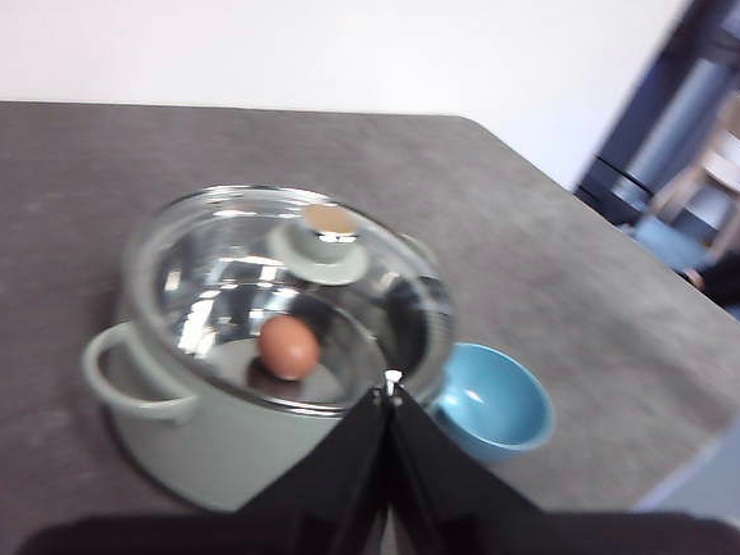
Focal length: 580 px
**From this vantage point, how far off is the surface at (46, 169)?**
about 65.7 cm

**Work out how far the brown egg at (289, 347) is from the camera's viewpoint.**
about 44.5 cm

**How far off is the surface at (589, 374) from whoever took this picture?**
about 67.8 cm

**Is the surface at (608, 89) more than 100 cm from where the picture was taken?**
yes

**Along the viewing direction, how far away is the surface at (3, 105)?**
about 72.4 cm

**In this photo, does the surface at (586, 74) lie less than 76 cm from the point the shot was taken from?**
no

